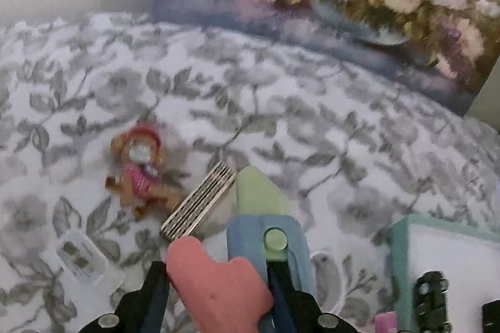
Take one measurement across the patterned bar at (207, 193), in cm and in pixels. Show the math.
Real size: about 8.0 cm
Endpoints: (167, 239), (231, 167)
Apparent size = sqrt((231 - 167)^2 + (239 - 167)^2) = 96 px
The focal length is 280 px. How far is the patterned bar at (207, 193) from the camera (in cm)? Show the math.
Depth = focal length * real size / apparent size = 280 * 8.0 / 96 = 23.3 cm
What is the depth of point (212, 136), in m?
0.266
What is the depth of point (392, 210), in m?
0.246
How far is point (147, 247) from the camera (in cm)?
21.2
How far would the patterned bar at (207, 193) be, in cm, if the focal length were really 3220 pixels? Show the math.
Depth = focal length * real size / apparent size = 3220 * 8.0 / 96 = 268.3 cm
